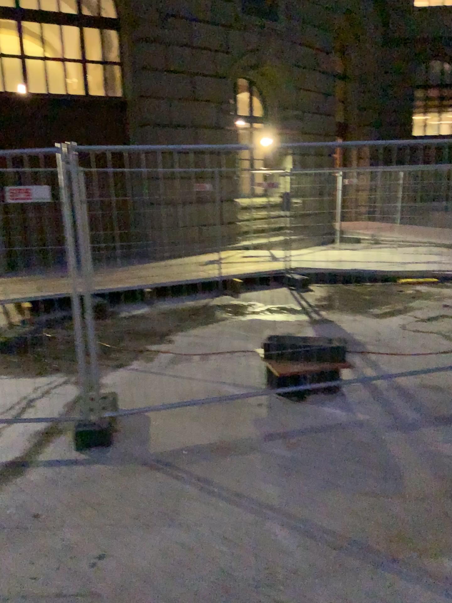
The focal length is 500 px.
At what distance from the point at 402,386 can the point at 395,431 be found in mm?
835

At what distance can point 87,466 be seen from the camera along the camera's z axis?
10.2ft

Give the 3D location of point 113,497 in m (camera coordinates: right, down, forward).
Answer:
(-0.62, 1.12, 2.77)

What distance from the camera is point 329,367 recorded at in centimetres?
396

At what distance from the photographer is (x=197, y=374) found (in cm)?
445

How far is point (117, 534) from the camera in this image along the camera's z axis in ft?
8.02

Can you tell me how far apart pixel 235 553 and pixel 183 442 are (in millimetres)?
1127

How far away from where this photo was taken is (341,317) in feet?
12.4

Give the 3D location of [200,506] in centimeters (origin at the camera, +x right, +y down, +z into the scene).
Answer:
(-13, 112, 264)

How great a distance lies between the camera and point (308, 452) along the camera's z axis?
3.16 metres

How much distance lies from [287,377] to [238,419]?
583 mm

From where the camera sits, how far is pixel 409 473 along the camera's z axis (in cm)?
292

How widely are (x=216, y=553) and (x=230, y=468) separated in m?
0.72

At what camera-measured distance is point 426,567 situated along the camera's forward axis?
2.17 meters

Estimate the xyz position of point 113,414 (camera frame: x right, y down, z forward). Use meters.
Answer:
(-0.85, 0.91, 3.80)

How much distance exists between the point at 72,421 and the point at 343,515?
2.07 metres

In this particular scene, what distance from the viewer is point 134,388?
13.9 ft

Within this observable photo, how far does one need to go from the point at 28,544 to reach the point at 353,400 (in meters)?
2.48
